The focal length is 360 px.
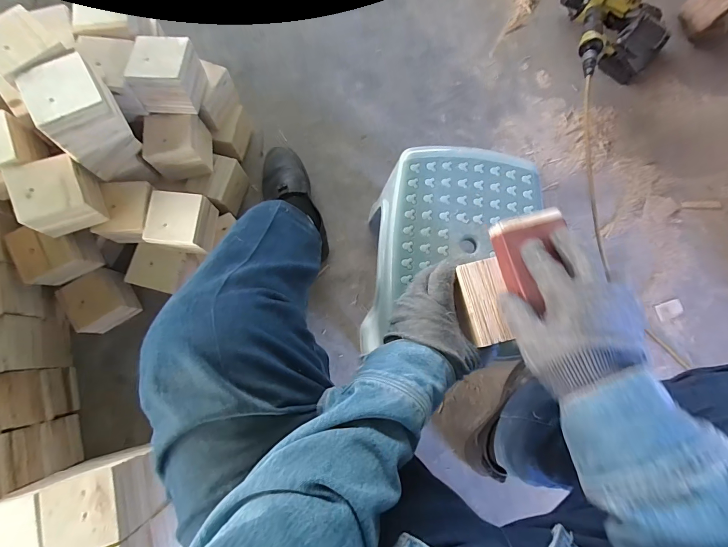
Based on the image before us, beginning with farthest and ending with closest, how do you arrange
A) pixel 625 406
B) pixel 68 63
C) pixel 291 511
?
pixel 68 63 > pixel 625 406 > pixel 291 511

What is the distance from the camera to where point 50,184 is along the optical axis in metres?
0.59

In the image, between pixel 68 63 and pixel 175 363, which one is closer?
pixel 175 363

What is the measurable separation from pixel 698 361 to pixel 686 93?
65.1 centimetres

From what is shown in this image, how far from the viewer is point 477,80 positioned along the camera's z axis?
2.959 feet

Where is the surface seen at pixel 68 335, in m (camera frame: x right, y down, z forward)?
(-0.634, 0.132, 0.772)

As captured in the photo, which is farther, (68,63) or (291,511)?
(68,63)

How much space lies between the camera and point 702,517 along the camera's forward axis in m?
0.23

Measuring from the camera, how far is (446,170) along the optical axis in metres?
0.53

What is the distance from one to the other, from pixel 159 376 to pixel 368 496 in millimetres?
202

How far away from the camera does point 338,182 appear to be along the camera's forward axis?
33.27 inches

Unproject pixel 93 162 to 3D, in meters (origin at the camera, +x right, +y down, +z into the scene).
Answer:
(-0.473, -0.194, 0.630)

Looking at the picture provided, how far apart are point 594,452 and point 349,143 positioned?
2.537 ft

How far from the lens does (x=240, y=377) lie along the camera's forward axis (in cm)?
31.3

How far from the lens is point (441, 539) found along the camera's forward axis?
328 millimetres

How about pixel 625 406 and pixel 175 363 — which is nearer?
pixel 625 406

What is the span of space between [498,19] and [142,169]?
3.118 feet

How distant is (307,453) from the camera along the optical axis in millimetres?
282

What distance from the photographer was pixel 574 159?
851 millimetres

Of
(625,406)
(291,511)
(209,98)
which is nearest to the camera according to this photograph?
(291,511)

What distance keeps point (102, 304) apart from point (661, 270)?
1213mm

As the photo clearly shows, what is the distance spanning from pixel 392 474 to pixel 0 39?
2.676ft

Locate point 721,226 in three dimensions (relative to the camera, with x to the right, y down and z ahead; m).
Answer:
(0.836, -0.110, 0.841)
